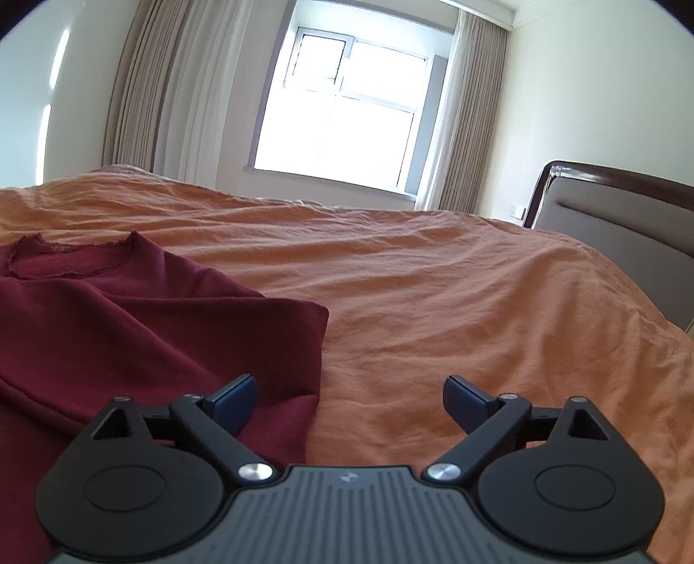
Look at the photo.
The camera sees the surface at 233,197 at a depth of 56.8 cm.
Comparing the surface at 247,251 with the surface at 412,190, the nearer to the camera is the surface at 247,251.
Taking depth into account, the surface at 488,181 and the surface at 412,190 are 85.2 cm apart.
